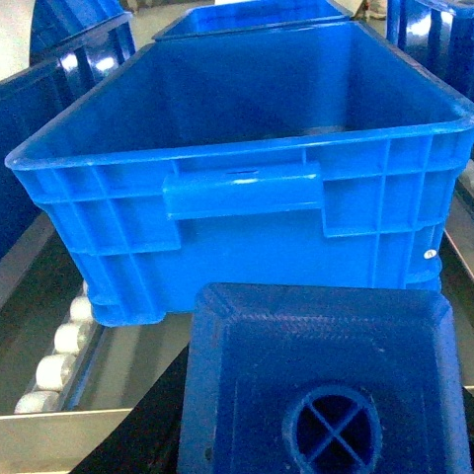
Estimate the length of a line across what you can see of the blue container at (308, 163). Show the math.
Actual size ≈ 29.5 cm
Opposite edges: (32, 197), (472, 143)
Size in the image = sqrt((472 - 32)^2 + (197 - 143)^2) = 443 px
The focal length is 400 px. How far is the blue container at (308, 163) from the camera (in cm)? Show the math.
Depth = focal length * actual size / size in the image = 400 * 29.5 / 443 = 26.6 cm
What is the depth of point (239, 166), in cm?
25.3
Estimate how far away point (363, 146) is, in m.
0.247
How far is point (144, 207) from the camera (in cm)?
27.5
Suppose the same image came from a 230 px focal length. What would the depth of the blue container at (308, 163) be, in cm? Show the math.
Depth = focal length * actual size / size in the image = 230 * 29.5 / 443 = 15.3 cm
